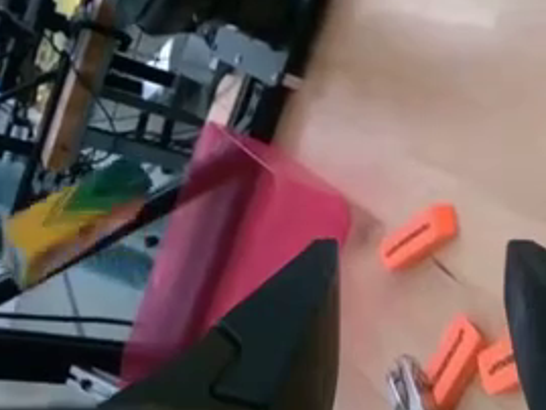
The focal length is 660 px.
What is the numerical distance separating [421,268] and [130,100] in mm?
2879

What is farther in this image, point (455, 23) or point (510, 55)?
point (455, 23)

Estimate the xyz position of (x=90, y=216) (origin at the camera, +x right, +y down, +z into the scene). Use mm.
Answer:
(-118, 6, 459)

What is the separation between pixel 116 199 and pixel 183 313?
7.65 inches

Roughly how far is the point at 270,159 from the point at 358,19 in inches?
5.56

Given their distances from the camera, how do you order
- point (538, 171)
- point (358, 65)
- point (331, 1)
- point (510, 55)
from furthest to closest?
1. point (331, 1)
2. point (358, 65)
3. point (510, 55)
4. point (538, 171)

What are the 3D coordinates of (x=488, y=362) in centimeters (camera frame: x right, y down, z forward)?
(10.7, 7.8, 32.1)

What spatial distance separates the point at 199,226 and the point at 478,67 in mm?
312

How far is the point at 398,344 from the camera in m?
0.401

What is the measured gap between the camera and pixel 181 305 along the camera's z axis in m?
0.631

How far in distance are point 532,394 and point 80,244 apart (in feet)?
1.320

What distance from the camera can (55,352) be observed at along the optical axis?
2.045 feet

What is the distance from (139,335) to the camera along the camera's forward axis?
0.630m

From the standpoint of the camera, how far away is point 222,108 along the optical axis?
2.521 feet

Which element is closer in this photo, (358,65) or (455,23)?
(455,23)

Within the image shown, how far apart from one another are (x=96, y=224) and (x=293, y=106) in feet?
0.728

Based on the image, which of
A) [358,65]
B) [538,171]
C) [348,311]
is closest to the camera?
[538,171]

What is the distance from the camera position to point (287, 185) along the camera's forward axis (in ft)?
1.462

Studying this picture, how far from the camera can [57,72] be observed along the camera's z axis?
6.137 feet

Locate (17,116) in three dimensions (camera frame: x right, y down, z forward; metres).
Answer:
(-0.785, -0.280, 2.169)

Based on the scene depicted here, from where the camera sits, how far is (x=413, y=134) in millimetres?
434

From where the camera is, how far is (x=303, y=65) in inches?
23.80
